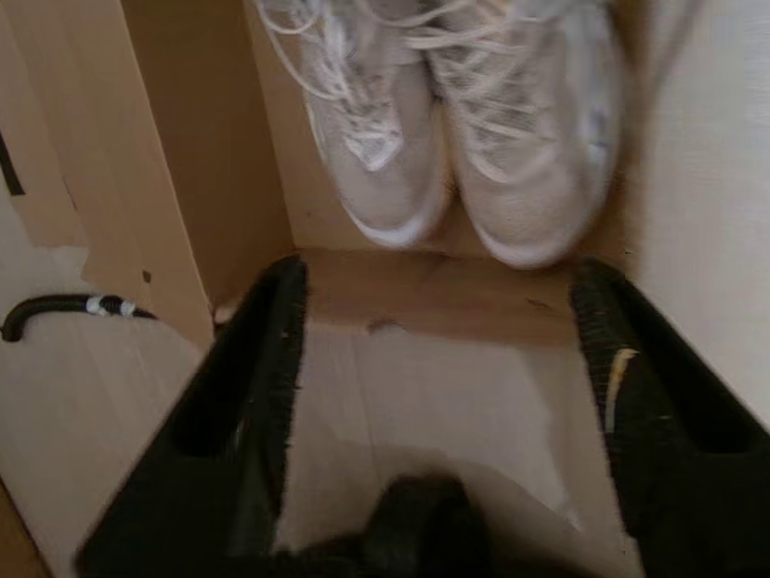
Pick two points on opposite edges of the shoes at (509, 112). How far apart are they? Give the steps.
True size: about 22.4 cm
Edges: (306, 112), (624, 112)
Apparent size = 624 - 306 = 318 px
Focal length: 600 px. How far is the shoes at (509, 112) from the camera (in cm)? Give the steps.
Depth = focal length * true size / apparent size = 600 * 22.4 / 318 = 42.3 cm
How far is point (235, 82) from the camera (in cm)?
48.2
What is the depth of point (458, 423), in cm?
58.4
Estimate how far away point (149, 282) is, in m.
0.579
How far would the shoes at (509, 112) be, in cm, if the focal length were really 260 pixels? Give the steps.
Depth = focal length * true size / apparent size = 260 * 22.4 / 318 = 18.3 cm
